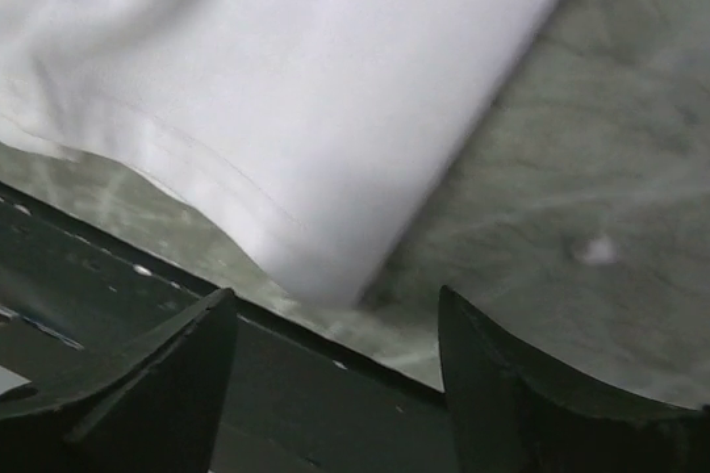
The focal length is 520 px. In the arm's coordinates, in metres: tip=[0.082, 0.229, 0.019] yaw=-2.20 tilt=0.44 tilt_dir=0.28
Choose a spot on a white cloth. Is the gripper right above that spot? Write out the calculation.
White cloth: at (295, 78)
Going straight down, the gripper lands at: (339, 296)
Gap right in the picture ~ -0.012 m
Gap up in the picture ~ 0.062 m
Picture right, in the arm's axes = (cos(yaw), sin(yaw)) = (cos(-2.20), sin(-2.20)) = (-0.589, -0.808)
Picture up, in the arm's axes = (-sin(yaw), cos(yaw)) = (0.808, -0.589)
Move = gap right * picture right + gap up * picture up = -0.012 * (-0.589, -0.808) + 0.062 * (0.808, -0.589) = (0.057, -0.027) m
New position = tip + move = (0.082, 0.229) + (0.057, -0.027) = (0.139, 0.202) m
Distance to move = sqrt(0.057**2 + (-0.027)**2) = 0.063 m
Lined up (within 0.02 m)? 0.063 >= 0.02, so no
